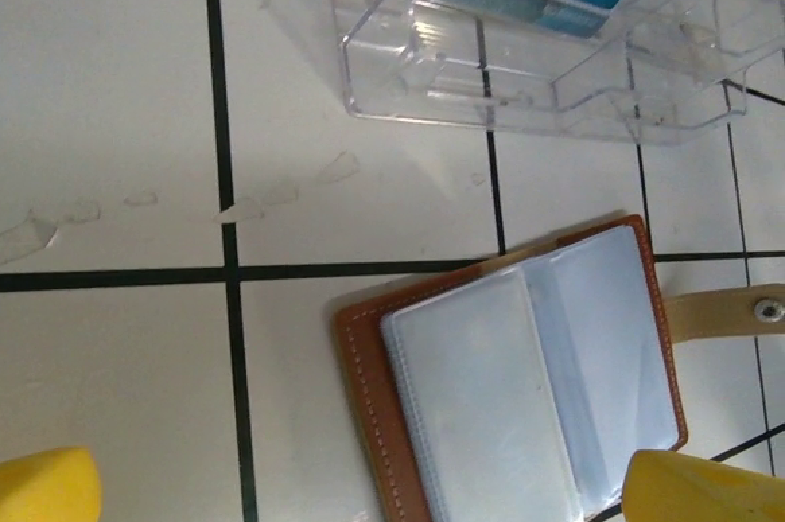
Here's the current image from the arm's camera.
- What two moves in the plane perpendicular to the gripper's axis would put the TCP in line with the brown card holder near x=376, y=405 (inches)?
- 0.2 inches to the right, 1.0 inches down
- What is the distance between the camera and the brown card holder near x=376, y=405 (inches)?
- roughly 5.8 inches
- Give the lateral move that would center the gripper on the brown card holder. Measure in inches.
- 0.2 inches to the right
